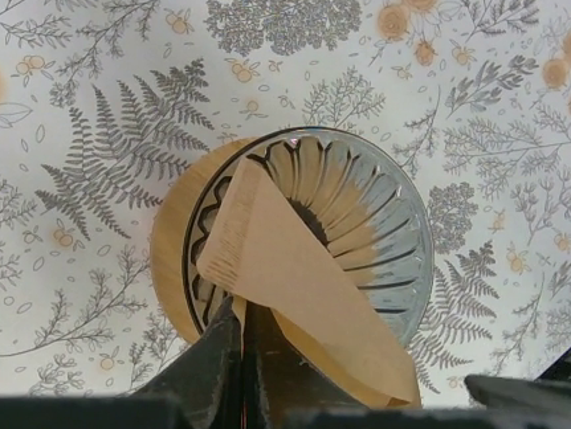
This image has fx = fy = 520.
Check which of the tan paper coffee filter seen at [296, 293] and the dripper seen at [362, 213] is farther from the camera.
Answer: the dripper
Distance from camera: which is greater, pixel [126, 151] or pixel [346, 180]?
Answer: pixel [126, 151]
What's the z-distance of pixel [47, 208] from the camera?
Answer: 35.3 centimeters
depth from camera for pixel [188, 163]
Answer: 38.8 centimeters
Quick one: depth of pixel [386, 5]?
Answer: 45.1 centimeters
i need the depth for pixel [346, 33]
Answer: 43.7 centimeters
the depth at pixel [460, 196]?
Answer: 47.2 centimeters
